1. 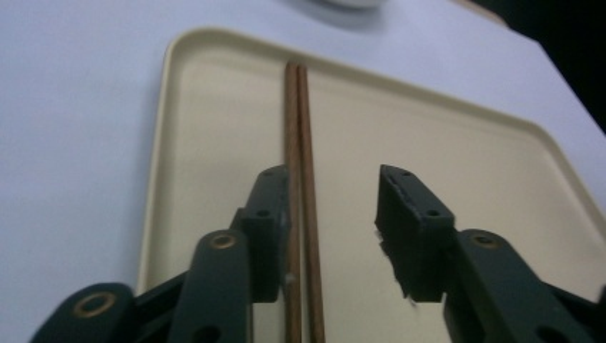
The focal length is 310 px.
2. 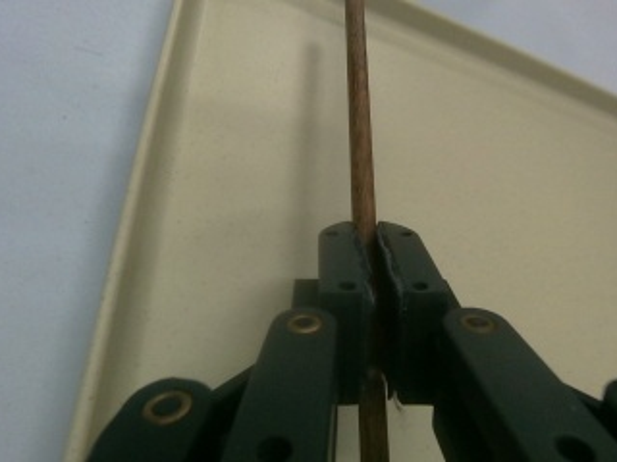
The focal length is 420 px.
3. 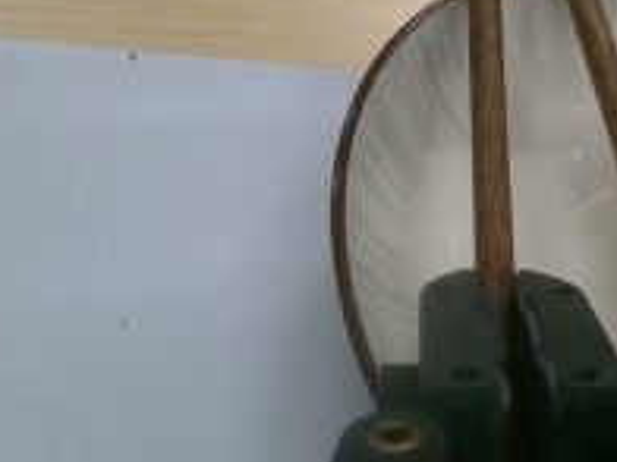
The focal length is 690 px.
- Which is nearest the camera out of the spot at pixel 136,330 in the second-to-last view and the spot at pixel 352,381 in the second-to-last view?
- The spot at pixel 352,381 in the second-to-last view.
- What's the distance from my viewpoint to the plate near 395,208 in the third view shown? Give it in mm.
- 138 millimetres.
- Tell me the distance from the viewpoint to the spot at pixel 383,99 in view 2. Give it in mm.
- 177 millimetres.
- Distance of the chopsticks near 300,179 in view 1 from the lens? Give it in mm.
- 169 millimetres.
